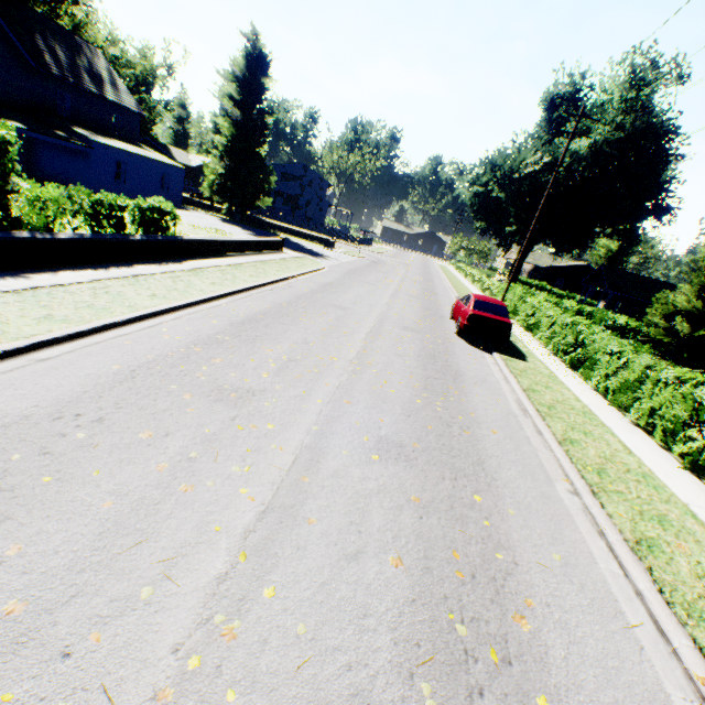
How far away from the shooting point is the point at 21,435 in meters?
3.82

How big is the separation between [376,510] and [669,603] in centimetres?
340

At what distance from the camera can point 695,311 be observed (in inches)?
905

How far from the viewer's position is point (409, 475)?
16.3 feet

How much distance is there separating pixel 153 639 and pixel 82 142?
31956 millimetres

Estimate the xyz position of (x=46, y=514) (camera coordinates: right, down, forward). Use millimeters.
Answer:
(-2679, 1424, 3090)

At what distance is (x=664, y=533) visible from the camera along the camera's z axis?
516cm

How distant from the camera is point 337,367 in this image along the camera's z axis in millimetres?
7855

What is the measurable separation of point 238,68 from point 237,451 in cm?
3898

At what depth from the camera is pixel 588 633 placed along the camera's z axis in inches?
136

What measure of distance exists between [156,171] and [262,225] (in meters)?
10.3

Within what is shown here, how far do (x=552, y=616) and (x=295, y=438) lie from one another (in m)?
3.49

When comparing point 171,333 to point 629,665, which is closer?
point 629,665

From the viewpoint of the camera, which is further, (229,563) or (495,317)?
(495,317)

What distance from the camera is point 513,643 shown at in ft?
10.3

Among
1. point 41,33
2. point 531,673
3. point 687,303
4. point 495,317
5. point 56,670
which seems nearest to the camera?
point 56,670

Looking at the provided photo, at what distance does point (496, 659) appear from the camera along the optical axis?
2979mm

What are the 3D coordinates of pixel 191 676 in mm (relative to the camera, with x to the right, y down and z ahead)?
(-1076, 2162, 2350)

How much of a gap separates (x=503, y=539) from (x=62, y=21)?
5305 centimetres

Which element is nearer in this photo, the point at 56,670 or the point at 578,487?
the point at 56,670

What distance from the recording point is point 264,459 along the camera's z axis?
176 inches

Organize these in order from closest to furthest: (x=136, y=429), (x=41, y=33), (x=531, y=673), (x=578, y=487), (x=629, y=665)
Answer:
(x=531, y=673) → (x=629, y=665) → (x=136, y=429) → (x=578, y=487) → (x=41, y=33)

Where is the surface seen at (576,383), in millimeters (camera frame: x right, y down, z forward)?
(7492, 1049, 11781)
